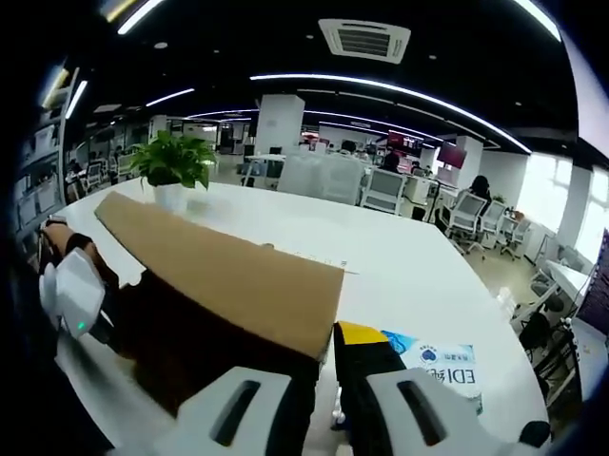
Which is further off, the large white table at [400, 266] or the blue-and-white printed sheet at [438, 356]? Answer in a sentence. Of the pair the large white table at [400, 266] and the blue-and-white printed sheet at [438, 356], the one farther out is the large white table.
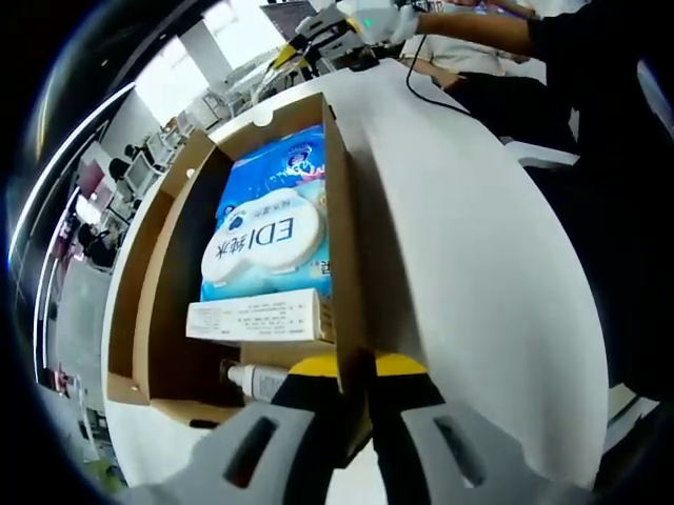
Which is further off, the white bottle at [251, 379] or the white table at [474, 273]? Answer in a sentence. Of the pair the white bottle at [251, 379] and the white table at [474, 273], the one farther out is the white table.
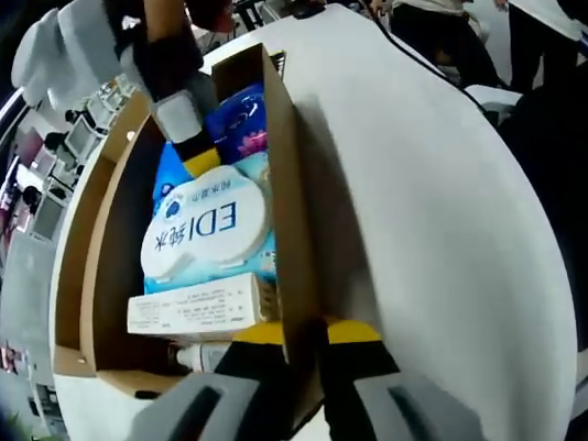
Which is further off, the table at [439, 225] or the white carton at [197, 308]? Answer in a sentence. Of the pair the table at [439, 225] and the white carton at [197, 308], the one farther out is the table.
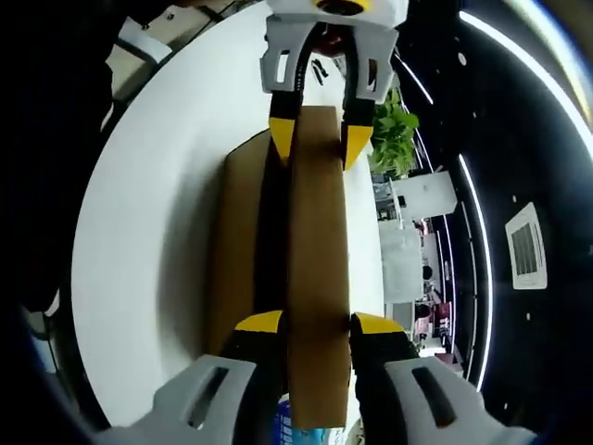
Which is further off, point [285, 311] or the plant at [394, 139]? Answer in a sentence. Of the pair point [285, 311] and the plant at [394, 139], the one farther out is the plant at [394, 139].
